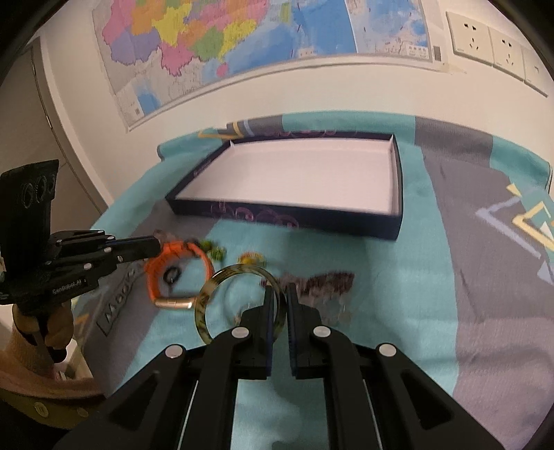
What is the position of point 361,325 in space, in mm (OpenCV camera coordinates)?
(58, 60, 131)

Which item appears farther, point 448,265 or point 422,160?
point 422,160

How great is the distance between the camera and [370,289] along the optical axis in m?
0.148

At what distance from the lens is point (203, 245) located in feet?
0.722

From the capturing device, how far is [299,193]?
0.248 m

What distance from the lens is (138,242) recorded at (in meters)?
0.156

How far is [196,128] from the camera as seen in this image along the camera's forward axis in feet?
1.599

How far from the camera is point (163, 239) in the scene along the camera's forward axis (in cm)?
25.6

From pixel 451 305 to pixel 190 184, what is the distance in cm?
36.5

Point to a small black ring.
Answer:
[171, 276]

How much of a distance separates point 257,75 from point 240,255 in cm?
37.1

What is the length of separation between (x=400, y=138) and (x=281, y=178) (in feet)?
0.773

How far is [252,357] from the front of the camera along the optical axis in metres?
0.070

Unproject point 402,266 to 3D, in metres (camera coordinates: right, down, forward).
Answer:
(0.103, 0.022, 0.153)

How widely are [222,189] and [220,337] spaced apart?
0.260 meters

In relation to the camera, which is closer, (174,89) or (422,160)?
(422,160)

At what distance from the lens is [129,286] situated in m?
0.210

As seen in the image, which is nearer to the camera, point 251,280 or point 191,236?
point 251,280

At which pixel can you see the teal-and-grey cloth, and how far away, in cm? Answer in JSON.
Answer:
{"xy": [398, 294], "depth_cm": 13.8}
